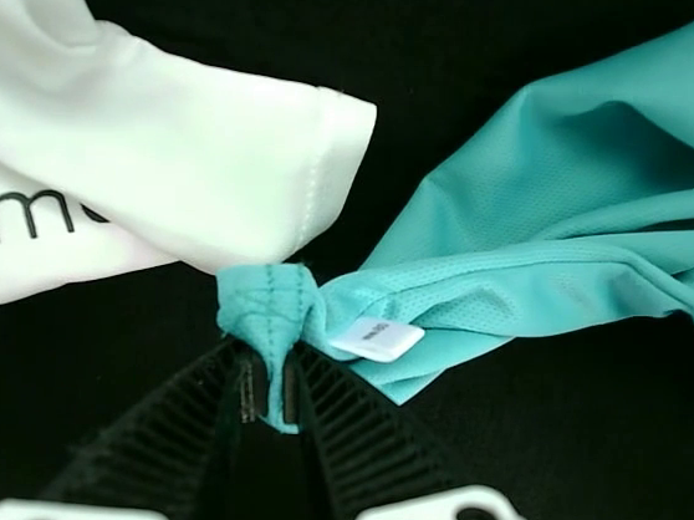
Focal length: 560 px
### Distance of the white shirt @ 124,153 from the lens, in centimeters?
Roughly 16.0 centimeters from the viewpoint.

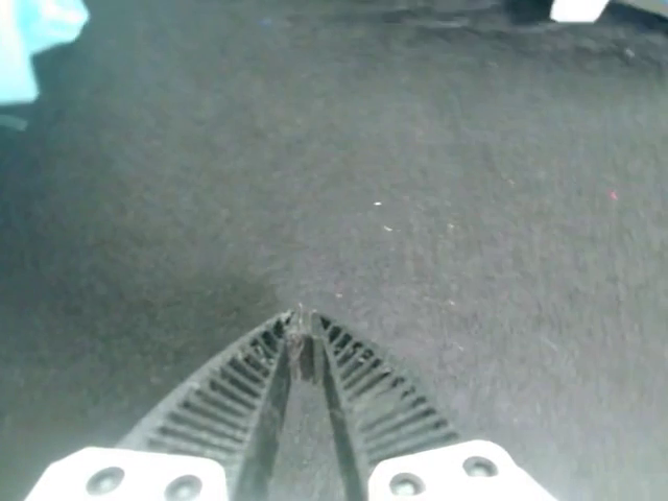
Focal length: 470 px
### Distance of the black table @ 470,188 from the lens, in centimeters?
Roughly 16.9 centimeters from the viewpoint.

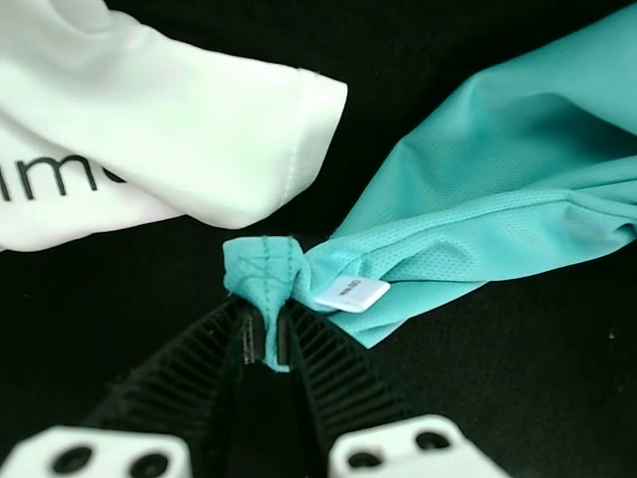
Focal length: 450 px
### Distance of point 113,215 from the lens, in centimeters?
Roughly 17.4 centimeters from the viewpoint.

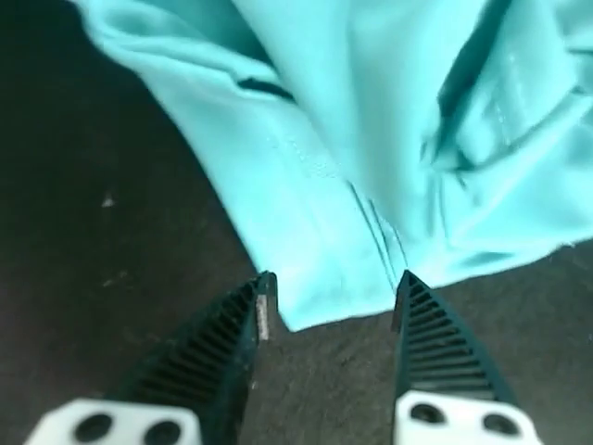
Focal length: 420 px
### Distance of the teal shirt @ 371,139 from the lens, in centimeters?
Roughly 13.6 centimeters from the viewpoint.

